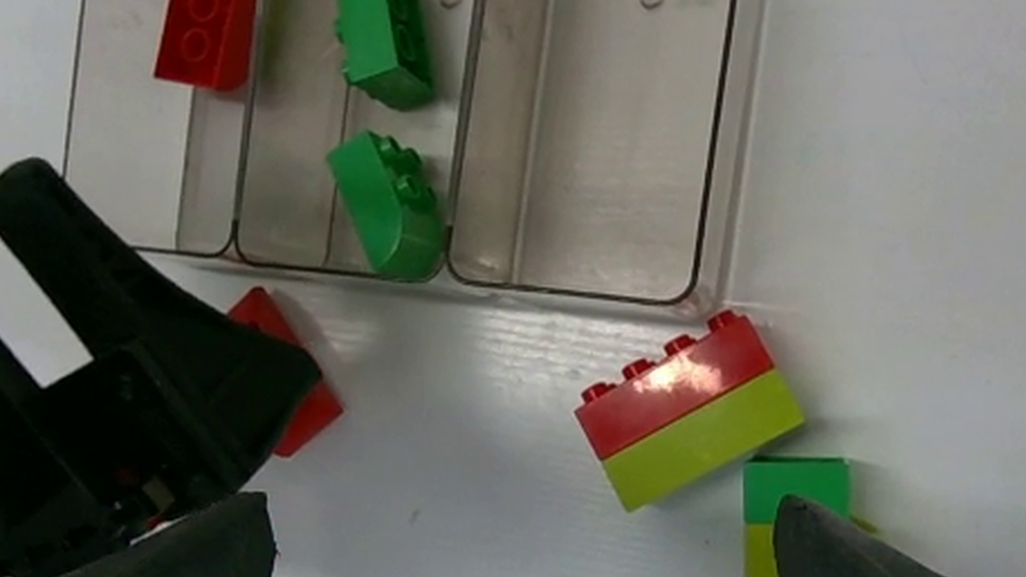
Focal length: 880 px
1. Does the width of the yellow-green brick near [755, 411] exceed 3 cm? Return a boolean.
False
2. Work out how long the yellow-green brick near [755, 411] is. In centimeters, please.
6.3 cm.
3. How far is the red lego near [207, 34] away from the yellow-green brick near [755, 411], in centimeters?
25.3 cm.
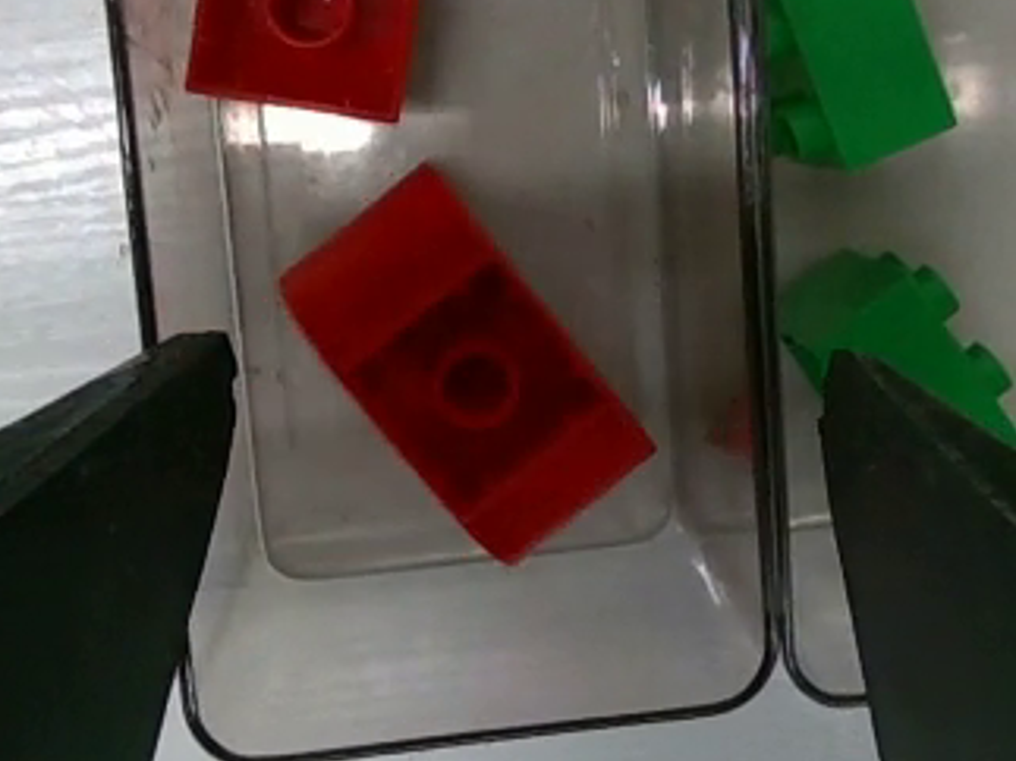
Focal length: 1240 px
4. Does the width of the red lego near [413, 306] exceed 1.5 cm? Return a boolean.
True
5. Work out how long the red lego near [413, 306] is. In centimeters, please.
5.8 cm.
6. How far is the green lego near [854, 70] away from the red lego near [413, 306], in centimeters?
7.5 cm.
